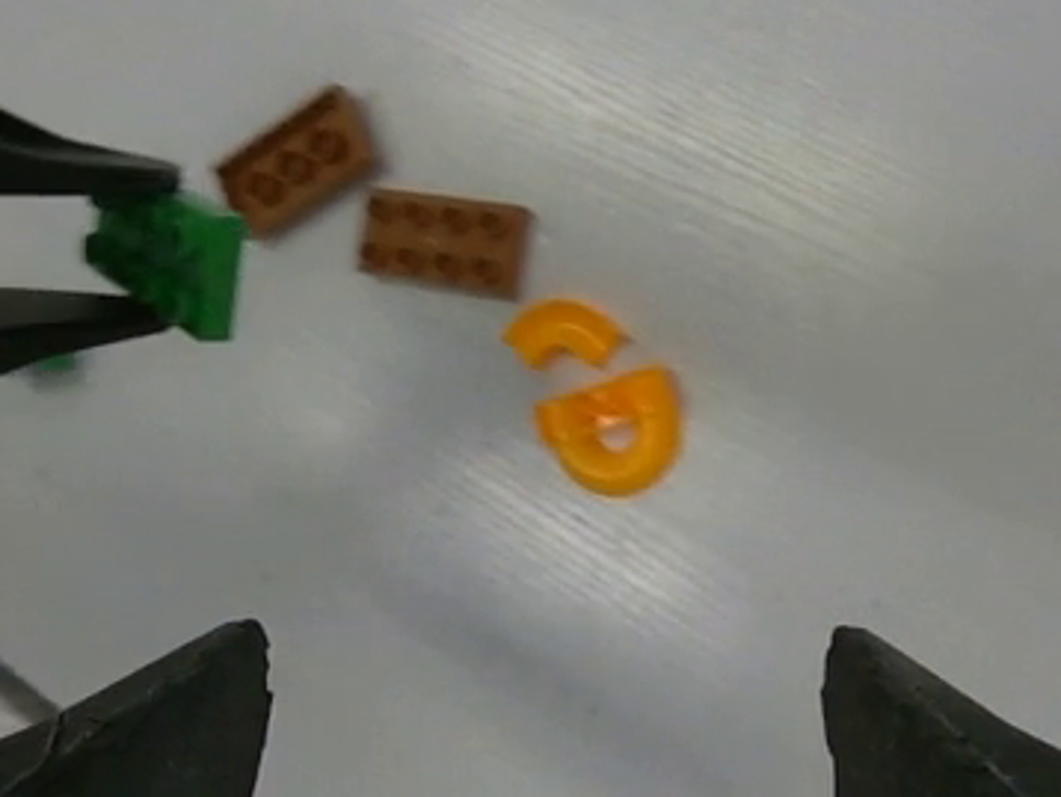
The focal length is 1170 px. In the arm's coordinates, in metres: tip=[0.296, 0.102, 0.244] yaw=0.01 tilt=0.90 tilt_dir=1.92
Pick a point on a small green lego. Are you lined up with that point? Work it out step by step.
Small green lego: at (167, 253)
Spot straight below the gripper: (865, 531)
Offset right in the image ≈ -0.146 m
Offset up in the image ≈ 0.074 m
Image right, in the arm's axes = (cos(yaw), sin(yaw)) = (cos(0.01), sin(0.01)) = (1.000, 0.010)
Image up, in the arm's axes = (-sin(yaw), cos(yaw)) = (-0.010, 1.000)
Move = offset right × image right + offset up × image up = -0.146 × (1.000, 0.010) + 0.074 × (-0.010, 1.000) = (-0.147, 0.073) m
Goal = tip + move = (0.296, 0.102) + (-0.147, 0.073) = (0.149, 0.175) m
Distance to move = √((-0.147)² + 0.073²) = 0.164 m
Lined up (within 0.02 m)? 0.164 ≥ 0.02, so no
